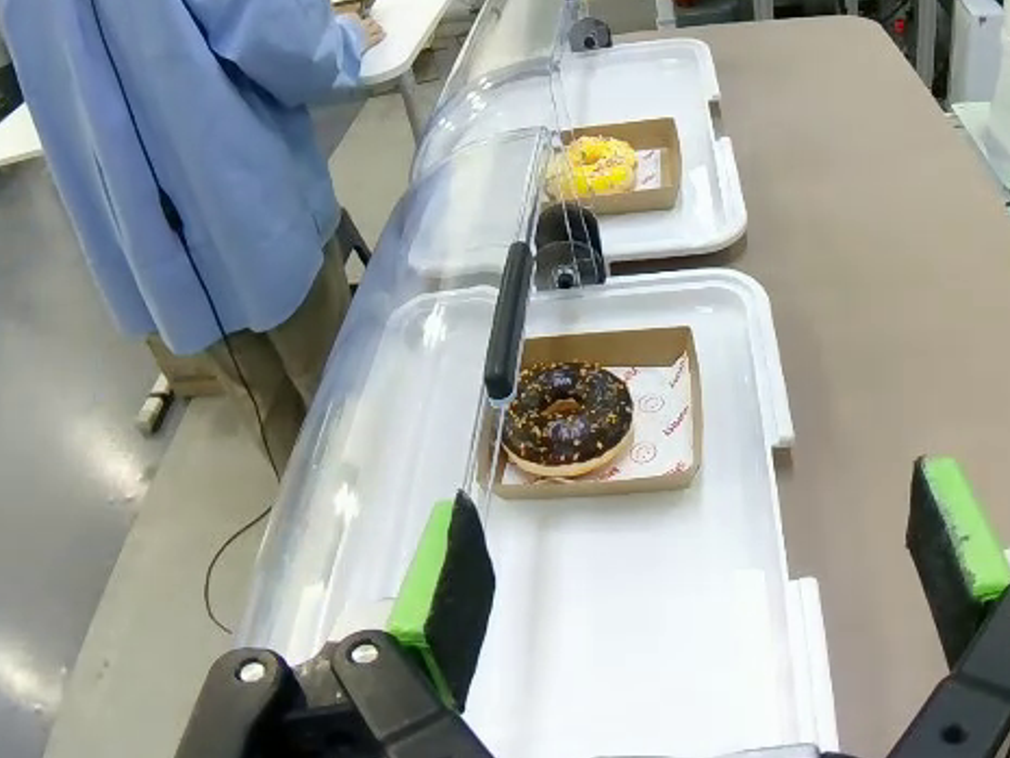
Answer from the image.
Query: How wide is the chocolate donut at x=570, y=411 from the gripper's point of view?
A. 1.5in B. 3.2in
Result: B. 3.2in
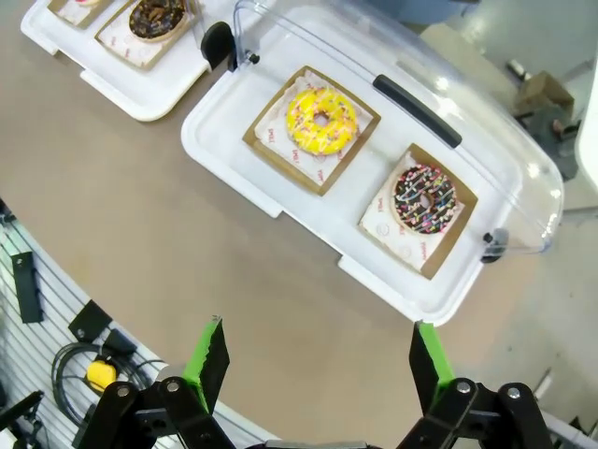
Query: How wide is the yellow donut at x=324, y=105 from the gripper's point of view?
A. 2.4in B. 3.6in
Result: B. 3.6in
